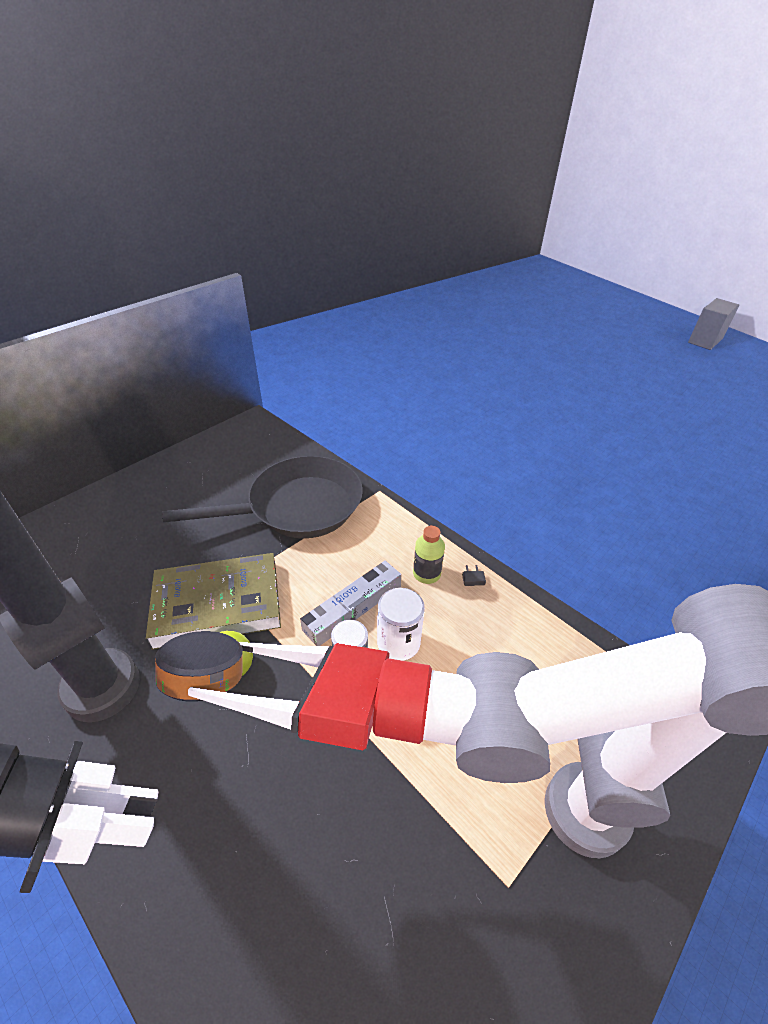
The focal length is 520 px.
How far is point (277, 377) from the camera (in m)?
2.829
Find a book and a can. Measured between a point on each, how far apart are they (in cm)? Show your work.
Book: pixel (214, 598), depth ~ 91.4 cm
Can: pixel (198, 664), depth ~ 50.9 cm
Gap across the image ~ 11.6 cm
Depth gap = 91.4 - 50.9 = 40.5 cm
Distance = sqrt(gap across the image**2 + depth gap**2) = sqrt(11.6**2 + 40.5**2) = 42.1 cm
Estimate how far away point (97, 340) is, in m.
1.037
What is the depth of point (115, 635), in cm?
90.0
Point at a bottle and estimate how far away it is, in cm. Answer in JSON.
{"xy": [429, 556], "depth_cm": 93.5}
